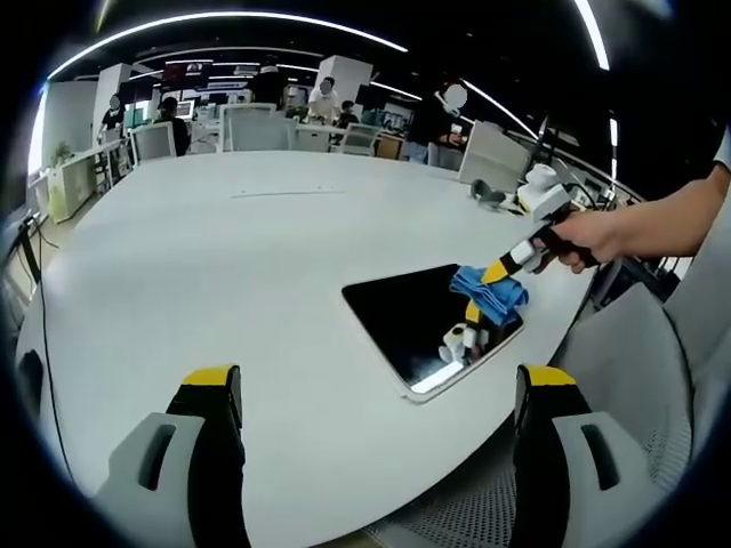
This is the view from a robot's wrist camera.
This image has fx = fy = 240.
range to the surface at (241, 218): 41 cm
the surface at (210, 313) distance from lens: 23 cm
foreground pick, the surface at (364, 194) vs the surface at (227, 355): the surface at (227, 355)
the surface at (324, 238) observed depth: 41 cm
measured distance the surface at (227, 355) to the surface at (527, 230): 100 cm
